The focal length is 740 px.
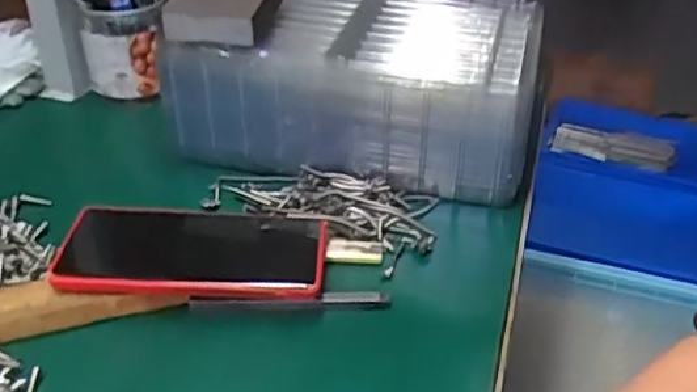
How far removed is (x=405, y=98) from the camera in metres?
0.519

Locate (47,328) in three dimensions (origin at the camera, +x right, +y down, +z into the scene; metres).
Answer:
(-0.177, 0.078, 0.439)

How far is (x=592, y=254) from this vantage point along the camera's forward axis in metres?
1.406

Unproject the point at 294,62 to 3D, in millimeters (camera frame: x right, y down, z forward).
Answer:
(-38, -94, 519)

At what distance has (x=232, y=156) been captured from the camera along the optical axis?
571 millimetres

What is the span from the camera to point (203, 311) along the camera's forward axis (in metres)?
0.459

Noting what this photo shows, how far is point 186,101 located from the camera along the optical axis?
0.550m

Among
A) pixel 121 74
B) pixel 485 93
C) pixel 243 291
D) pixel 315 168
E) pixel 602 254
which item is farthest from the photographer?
pixel 602 254

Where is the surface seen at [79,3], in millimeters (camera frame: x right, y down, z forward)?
(-221, -158, 612)

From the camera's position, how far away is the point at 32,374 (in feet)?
1.343

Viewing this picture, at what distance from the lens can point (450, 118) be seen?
1.689 ft

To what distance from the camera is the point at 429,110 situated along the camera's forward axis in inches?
20.23

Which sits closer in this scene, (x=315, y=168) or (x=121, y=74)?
(x=315, y=168)

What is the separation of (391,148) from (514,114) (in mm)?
94

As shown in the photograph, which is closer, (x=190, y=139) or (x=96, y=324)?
(x=96, y=324)

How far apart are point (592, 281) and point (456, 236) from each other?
1.451 feet

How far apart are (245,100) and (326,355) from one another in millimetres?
195

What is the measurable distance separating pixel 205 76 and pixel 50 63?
0.206 meters

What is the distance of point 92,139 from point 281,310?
289mm

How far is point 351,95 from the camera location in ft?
1.724

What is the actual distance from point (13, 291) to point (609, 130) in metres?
1.531

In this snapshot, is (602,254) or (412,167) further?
(602,254)

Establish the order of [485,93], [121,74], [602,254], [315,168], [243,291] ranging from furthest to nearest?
1. [602,254]
2. [121,74]
3. [315,168]
4. [485,93]
5. [243,291]
